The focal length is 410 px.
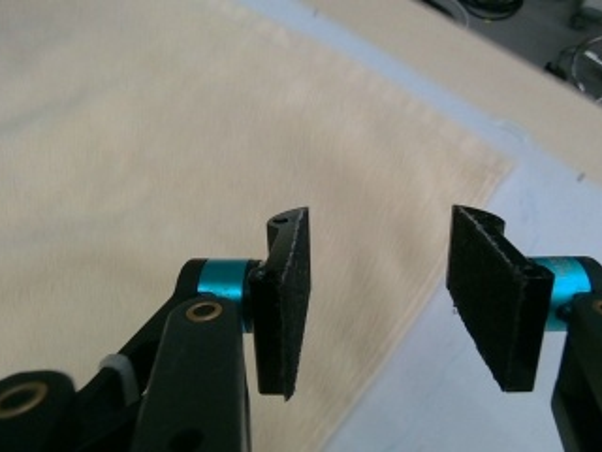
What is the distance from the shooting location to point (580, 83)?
0.966 m

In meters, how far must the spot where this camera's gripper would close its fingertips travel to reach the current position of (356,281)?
0.086

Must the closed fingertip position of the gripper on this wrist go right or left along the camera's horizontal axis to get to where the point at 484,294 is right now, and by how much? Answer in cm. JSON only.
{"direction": "right", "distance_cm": 1.9}

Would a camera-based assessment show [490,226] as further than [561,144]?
No

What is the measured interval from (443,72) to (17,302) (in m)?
0.259

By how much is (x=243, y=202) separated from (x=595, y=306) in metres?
0.174

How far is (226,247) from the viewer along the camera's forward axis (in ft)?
0.675

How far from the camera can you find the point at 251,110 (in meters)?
0.241

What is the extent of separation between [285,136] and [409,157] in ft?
0.231

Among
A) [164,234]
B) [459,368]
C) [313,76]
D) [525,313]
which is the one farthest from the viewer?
[313,76]

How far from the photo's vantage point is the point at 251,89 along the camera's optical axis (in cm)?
24.8

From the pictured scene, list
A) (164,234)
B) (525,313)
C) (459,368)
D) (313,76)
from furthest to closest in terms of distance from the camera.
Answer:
1. (313,76)
2. (164,234)
3. (459,368)
4. (525,313)

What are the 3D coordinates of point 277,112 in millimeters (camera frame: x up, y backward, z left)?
(66, -240, 13)

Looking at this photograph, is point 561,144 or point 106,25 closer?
point 561,144

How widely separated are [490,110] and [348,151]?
90mm

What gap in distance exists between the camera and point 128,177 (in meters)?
0.226

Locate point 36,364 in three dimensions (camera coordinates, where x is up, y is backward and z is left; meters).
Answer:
(-0.060, -0.188, 0.114)

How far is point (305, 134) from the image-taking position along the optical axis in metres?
0.232

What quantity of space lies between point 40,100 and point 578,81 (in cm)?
115.0

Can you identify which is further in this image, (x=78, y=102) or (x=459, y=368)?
(x=78, y=102)

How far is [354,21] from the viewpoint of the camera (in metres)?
0.268

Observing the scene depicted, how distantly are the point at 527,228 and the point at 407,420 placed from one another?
0.370 ft

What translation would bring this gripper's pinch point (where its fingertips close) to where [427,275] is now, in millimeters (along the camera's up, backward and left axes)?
(-18, -82, -43)

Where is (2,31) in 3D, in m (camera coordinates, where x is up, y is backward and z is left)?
(0.126, -0.281, 0.191)

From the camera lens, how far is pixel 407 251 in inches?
7.85

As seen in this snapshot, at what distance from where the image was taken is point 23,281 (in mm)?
205

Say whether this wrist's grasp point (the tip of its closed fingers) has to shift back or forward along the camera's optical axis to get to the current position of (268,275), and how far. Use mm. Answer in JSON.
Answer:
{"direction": "back", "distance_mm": 36}
